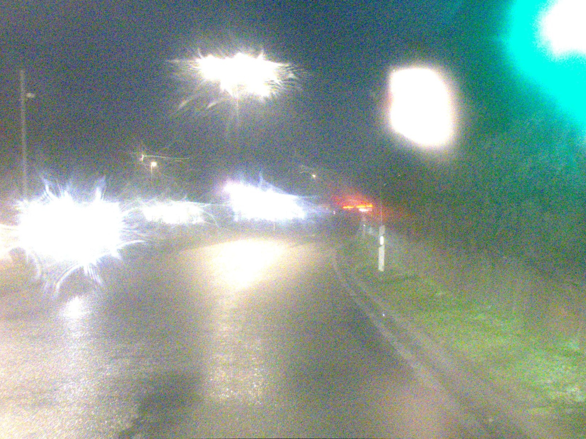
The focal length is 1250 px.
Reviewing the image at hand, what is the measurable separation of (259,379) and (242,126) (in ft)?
189

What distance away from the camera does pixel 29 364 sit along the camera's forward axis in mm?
12314

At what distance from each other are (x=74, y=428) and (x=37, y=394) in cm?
180

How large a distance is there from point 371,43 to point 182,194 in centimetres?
4673

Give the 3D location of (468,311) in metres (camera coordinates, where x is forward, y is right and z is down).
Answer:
(16.02, 2.23, 1.17)

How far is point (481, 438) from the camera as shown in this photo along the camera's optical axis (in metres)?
8.51

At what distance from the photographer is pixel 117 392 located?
1052cm

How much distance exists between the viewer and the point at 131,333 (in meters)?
15.8

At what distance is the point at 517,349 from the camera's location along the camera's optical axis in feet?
39.4

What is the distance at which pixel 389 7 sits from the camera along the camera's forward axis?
22.6 m

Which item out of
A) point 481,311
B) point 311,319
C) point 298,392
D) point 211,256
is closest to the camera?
point 298,392

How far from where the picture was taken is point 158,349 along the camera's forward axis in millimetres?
13556

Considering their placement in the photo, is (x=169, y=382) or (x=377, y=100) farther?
(x=377, y=100)

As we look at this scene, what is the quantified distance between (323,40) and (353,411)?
13882 millimetres

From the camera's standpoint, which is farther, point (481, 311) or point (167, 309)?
point (167, 309)

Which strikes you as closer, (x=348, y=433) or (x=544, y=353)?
(x=348, y=433)

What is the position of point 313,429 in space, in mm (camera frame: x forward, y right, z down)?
(8779, 146, 1462)

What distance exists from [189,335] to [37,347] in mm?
1862

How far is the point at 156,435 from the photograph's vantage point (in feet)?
27.7

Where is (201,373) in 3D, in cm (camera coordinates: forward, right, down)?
(1197, -87, 146)

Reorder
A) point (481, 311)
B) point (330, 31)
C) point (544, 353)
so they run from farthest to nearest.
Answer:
point (330, 31) → point (481, 311) → point (544, 353)

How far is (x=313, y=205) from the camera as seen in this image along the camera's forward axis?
69.2 meters

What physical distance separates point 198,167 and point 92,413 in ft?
195
